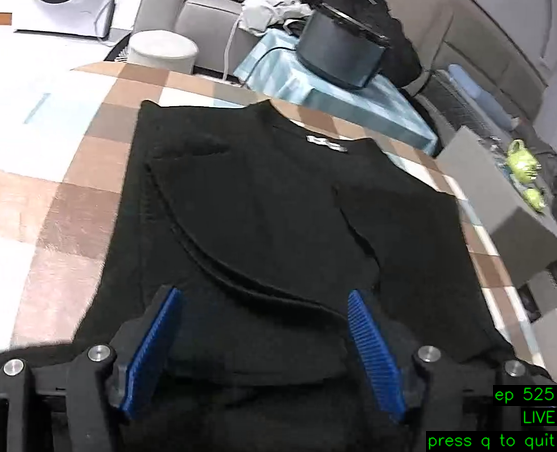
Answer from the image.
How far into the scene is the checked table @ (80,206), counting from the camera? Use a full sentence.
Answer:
The checked table @ (80,206) has a depth from the camera of 0.249 m.
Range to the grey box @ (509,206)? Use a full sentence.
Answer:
The camera sees the grey box @ (509,206) at a depth of 0.673 m.
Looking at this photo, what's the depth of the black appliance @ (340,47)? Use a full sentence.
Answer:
The black appliance @ (340,47) lies at roughly 0.882 m from the camera.
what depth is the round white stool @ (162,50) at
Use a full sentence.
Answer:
Along the camera's viewing axis, the round white stool @ (162,50) is 1.117 m out.
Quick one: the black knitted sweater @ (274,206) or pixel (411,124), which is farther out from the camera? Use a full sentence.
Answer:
Comparing pixel (411,124) with the black knitted sweater @ (274,206), the object at greater depth is pixel (411,124).
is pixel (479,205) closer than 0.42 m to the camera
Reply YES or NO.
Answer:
NO
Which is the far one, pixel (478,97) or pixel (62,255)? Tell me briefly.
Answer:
For pixel (478,97) versus pixel (62,255), the deeper object is pixel (478,97).
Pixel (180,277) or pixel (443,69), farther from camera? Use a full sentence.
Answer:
Looking at pixel (180,277) and pixel (443,69), the one further back is pixel (443,69).
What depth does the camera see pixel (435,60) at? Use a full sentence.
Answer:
From the viewpoint of this photo, pixel (435,60) is 2.435 m away.
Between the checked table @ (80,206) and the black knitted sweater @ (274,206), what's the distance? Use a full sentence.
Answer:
As the crow flies, the checked table @ (80,206) to the black knitted sweater @ (274,206) is 0.192 m.
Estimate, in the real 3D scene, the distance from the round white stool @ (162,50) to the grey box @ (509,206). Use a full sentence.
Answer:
In the real scene, the round white stool @ (162,50) and the grey box @ (509,206) are separated by 1.381 m, point to point.
